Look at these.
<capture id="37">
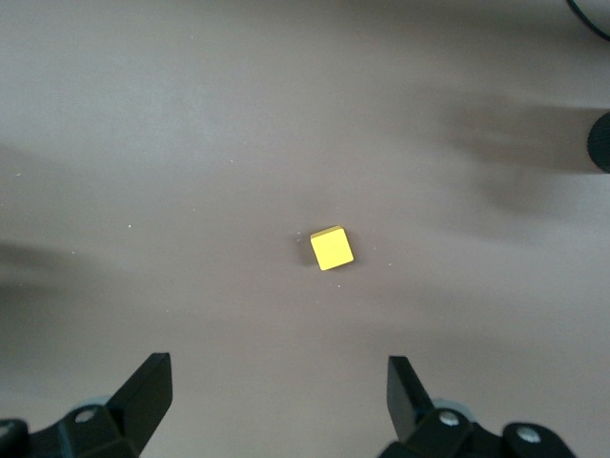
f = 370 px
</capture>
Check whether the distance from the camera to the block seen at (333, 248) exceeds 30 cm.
yes
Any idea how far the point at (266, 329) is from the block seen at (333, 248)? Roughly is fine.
18 cm
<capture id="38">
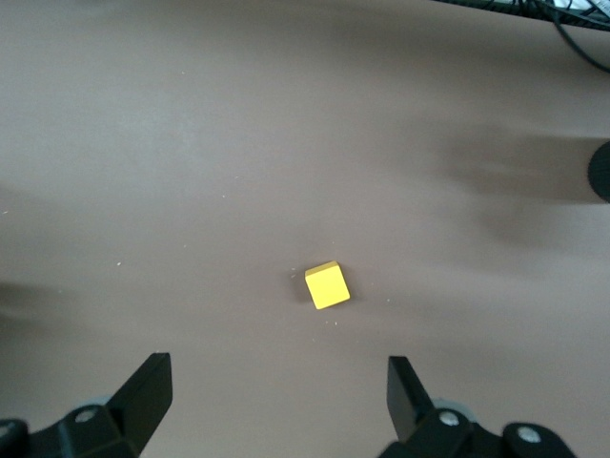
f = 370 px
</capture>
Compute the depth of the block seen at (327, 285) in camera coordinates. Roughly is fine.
51 cm
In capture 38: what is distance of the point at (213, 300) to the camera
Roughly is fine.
56 cm
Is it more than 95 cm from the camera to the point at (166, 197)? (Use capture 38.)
no
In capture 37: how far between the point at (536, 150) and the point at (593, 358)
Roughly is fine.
35 cm
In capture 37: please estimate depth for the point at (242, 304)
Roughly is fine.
59 cm
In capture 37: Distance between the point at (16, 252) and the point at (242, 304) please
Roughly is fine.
37 cm
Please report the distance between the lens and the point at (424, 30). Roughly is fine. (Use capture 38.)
53 cm
